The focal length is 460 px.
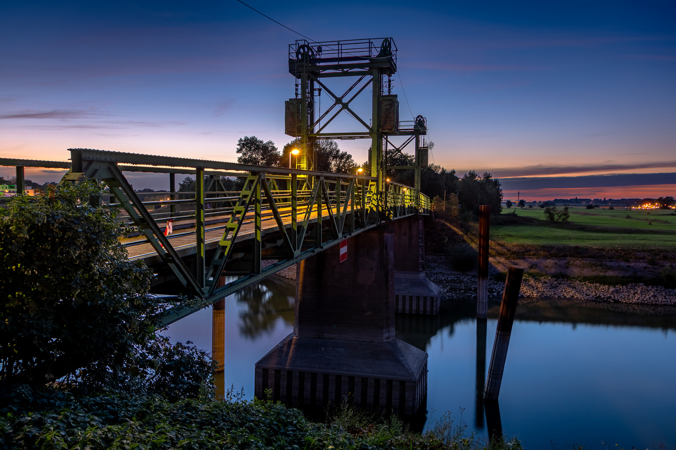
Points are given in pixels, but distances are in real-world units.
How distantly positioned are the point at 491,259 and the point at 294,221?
42967mm

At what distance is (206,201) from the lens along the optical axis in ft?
20.8

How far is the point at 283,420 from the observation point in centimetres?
798

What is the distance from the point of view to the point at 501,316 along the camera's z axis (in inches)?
695

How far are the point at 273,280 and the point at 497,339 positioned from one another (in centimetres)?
3106

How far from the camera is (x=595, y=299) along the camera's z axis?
3762cm

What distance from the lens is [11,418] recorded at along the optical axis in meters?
4.25

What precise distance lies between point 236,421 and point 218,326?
15771 mm

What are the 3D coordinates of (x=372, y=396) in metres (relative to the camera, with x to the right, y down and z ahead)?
(1.29, 6.39, 17.25)

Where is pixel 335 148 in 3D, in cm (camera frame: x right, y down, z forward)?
(-36, -1217, 7388)

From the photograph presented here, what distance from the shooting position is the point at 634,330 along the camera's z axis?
2953 centimetres

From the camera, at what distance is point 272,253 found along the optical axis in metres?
10.1

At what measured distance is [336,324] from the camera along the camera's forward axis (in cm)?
1917

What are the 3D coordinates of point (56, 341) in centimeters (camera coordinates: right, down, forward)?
(-277, 114, 457)

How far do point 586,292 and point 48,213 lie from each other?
42.3 m

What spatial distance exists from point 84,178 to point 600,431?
1895 cm

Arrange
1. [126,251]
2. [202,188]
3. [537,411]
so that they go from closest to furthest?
[126,251]
[202,188]
[537,411]

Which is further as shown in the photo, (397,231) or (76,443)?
(397,231)

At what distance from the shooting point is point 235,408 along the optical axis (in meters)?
7.56

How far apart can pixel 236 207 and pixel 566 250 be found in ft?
164

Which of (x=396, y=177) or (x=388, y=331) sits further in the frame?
(x=396, y=177)

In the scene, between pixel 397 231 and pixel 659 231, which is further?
pixel 659 231

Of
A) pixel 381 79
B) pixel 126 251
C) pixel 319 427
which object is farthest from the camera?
pixel 381 79
